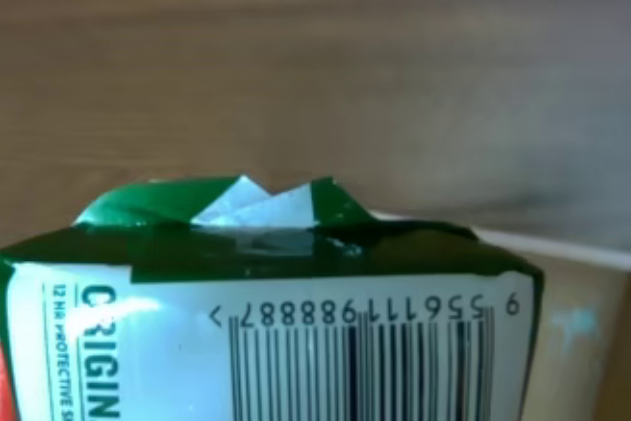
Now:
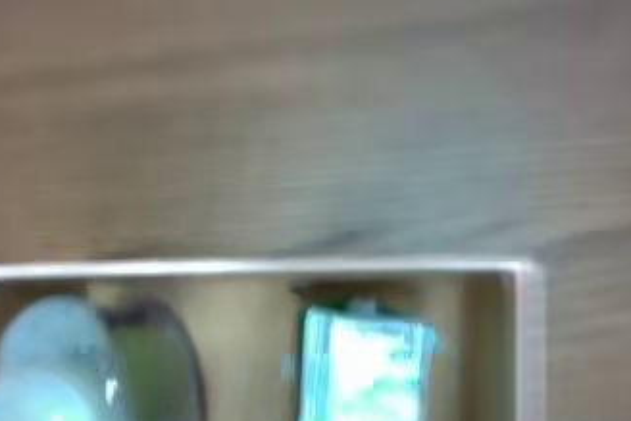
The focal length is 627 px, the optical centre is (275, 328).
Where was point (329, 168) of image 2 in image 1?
[515, 132]
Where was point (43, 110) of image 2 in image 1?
[251, 47]
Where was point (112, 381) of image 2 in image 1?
hidden
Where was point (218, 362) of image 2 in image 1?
hidden
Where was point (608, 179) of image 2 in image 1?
out of view
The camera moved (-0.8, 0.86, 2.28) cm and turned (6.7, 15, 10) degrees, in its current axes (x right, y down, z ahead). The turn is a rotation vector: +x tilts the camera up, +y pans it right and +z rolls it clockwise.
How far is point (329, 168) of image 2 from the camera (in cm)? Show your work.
In image 1: (515, 132)
Lens distortion: small
Without the rotation = (515, 132) rotated by (-6.7, -15, -10) degrees = (309, 197)
Shift in y = 197 - 168 = 29 px
Pixels from centre = 197 - 328 = -131 px
Depth = (focal length * move down - pixels from centre * move ahead) / shift = (627 * 0.86 - (-131) * 2.28) / 29 = (539.22 - (-298.68)) / 29 = 837.9 / 29 = 28.9 cm
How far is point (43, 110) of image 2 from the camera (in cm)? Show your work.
In image 1: (251, 47)
Lens distortion: small
Without the rotation = (251, 47) rotated by (-6.7, -15, -10) degrees = (43, 141)
Shift in y = 141 - 110 = 31 px
Pixels from centre = 141 - 328 = -187 px
Depth = (focal length * move down - pixels from centre * move ahead) / shift = (627 * 0.86 - (-187) * 2.28) / 31 = (539.22 - (-426.36)) / 31 = 965.58 / 31 = 31.1 cm
